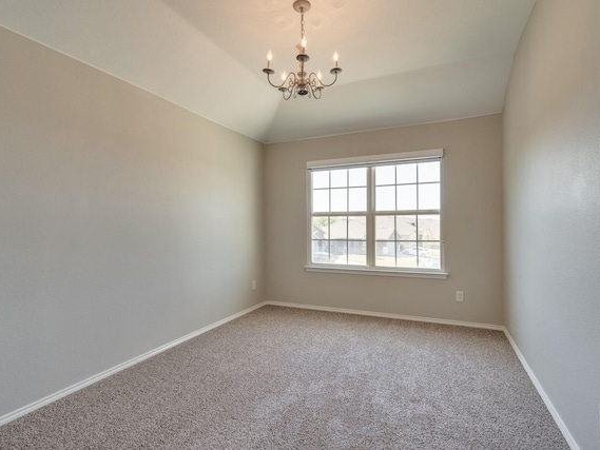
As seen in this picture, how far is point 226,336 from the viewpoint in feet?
11.0

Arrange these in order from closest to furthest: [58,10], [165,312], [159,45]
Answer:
1. [58,10]
2. [159,45]
3. [165,312]

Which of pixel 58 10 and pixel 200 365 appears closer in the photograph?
pixel 58 10

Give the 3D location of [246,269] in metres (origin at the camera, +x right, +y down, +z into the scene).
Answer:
(-0.74, 0.61, 4.26)

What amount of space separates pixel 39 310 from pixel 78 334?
0.34 metres

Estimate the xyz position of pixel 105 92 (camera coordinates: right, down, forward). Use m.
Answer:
(-1.57, -1.08, 2.54)

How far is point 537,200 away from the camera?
7.09 ft

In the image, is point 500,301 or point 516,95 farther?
point 500,301

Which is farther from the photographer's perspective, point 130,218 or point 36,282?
point 130,218

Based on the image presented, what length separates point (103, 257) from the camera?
253 cm

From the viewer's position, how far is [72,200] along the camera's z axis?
233 centimetres

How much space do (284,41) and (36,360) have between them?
10.1 feet

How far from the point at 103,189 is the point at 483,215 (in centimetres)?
381

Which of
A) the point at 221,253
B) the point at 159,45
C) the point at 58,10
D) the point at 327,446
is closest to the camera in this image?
the point at 327,446

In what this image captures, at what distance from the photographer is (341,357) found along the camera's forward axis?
9.20ft

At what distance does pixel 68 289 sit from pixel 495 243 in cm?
406

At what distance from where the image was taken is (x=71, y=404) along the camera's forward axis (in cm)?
214

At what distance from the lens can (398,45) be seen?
9.00ft

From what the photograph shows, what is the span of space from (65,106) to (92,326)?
166 centimetres

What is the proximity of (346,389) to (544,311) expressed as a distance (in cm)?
147

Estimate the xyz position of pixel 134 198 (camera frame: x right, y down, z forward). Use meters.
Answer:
(-1.47, -0.24, 2.78)

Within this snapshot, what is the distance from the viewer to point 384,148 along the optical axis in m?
3.96

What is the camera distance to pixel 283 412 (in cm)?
199
